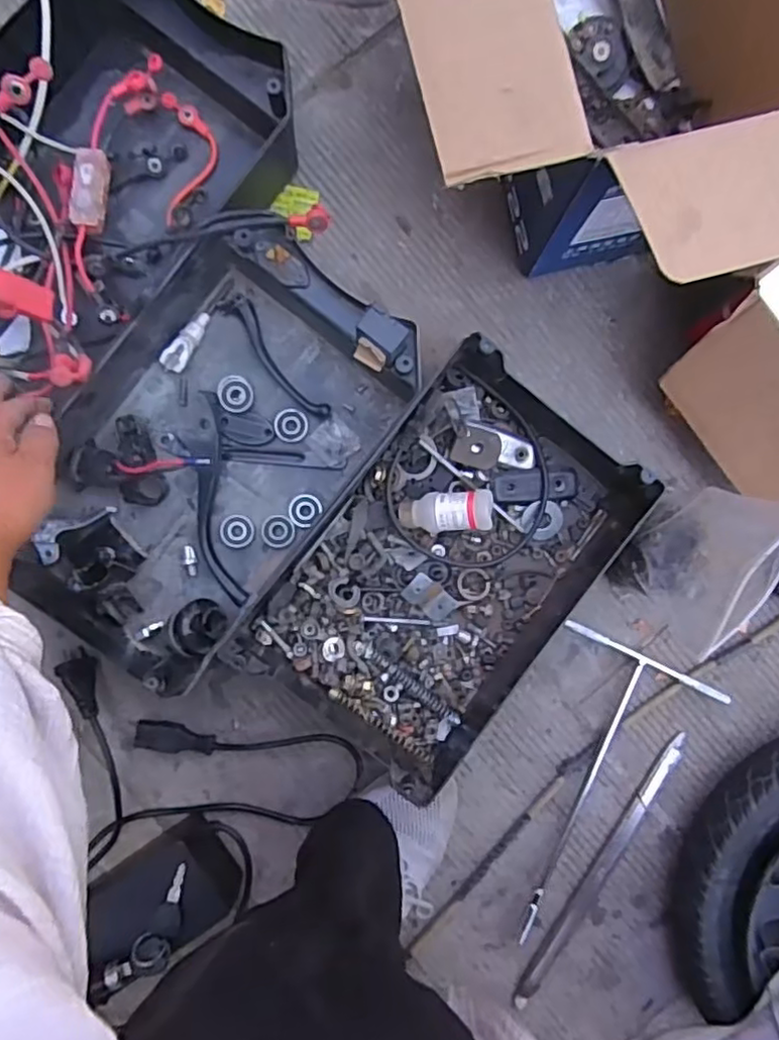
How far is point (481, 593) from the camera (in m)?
0.536
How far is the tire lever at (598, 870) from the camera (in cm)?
61.0
